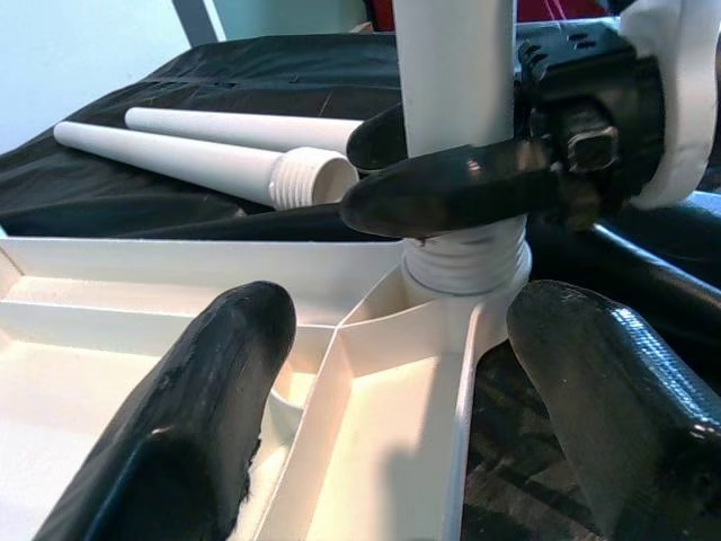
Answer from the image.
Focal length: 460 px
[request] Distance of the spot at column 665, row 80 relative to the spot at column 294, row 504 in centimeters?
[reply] about 17.0 centimeters
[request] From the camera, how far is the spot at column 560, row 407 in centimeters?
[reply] about 8.2 centimeters
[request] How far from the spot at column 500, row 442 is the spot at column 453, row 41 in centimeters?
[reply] about 14.3 centimeters
